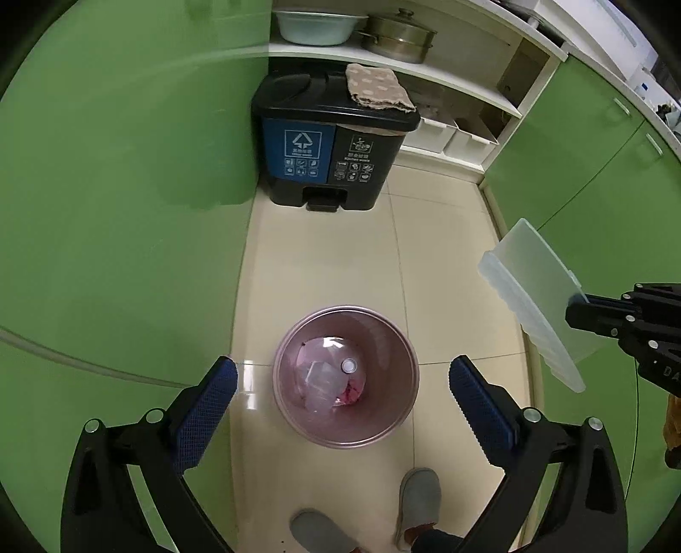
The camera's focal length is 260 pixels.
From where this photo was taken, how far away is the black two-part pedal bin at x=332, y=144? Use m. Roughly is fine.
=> 0.58 metres.
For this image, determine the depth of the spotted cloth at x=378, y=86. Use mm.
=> 506 millimetres.
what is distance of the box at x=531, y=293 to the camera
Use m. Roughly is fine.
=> 0.14 metres.
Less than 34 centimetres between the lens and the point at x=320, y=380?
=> No.
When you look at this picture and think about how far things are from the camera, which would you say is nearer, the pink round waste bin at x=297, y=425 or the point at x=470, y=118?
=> The pink round waste bin at x=297, y=425.
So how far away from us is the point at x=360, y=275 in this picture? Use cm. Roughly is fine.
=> 75 centimetres.
